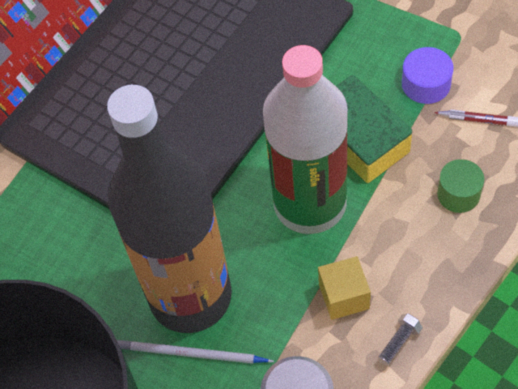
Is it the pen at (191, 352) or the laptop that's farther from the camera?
The laptop
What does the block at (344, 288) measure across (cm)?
4.0 centimetres
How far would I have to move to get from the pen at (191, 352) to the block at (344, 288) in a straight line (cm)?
14.4 centimetres
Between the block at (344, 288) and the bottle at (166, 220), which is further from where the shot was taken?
The block
